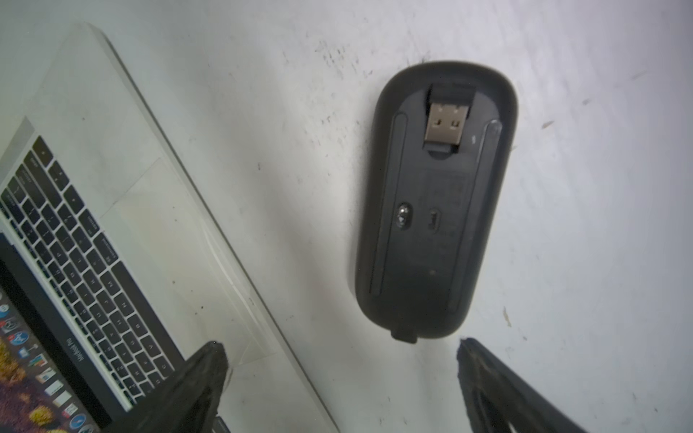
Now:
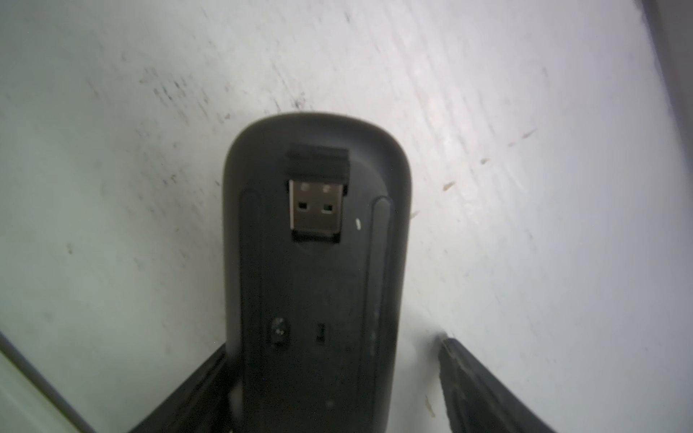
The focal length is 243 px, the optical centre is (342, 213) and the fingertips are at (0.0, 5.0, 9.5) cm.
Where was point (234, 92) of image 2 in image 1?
[377, 54]
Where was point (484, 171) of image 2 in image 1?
[584, 111]
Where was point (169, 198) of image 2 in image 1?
[324, 133]
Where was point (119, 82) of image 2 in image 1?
[302, 52]
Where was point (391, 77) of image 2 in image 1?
[504, 33]
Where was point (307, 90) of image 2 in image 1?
[433, 48]
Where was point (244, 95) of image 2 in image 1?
[384, 56]
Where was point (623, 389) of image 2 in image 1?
out of view
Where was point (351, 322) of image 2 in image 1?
[457, 213]
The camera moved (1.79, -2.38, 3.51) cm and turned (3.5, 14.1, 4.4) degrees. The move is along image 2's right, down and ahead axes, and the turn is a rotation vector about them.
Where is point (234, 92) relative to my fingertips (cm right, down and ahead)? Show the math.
Match in image 1: (377, 54)
Lens distortion: small
Corrected for the turn = (377, 54) rotated by (-3.5, -14.1, -4.4) degrees = (305, 74)
Parallax in x = 305 - 234 = 71 px
Pixels from centre = 305 - 342 = -37 px
Depth = (focal length * move right - pixels from centre * move ahead) / parallax = (243 * 1.79 - (-37) * 3.51) / 71 = (434.97 - (-129.87)) / 71 = 564.84 / 71 = 8.0 cm
Right of the camera: about -3.6 cm
Down from the camera: about -3.7 cm
Offset = (right, down, depth) - fingertips = (-3.6, -3.7, 8.0) - (0.0, 5.0, 9.5) = (-3.6, -8.7, -1.5) cm
If I closed now, would that point be between the fingertips? no
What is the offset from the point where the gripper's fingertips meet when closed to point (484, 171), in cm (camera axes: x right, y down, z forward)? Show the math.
Match in image 1: (584, 111)
Lens distortion: small, but non-square pixels can throw off triangulation
Depth by eye: about 8.2 cm
Right of the camera = (x - centre x) * depth / focal length = (484 - 342) * 8.2 / 243 = 4.8 cm
Down from the camera = (y - centre y) * depth / focal length = (171 - 213) * 8.2 / 243 = -1.4 cm
Offset = (right, down, depth) - fingertips = (4.8, -1.4, 8.2) - (0.0, 5.0, 9.5) = (4.8, -6.4, -1.3) cm
If I closed now, would that point be between the fingertips? no
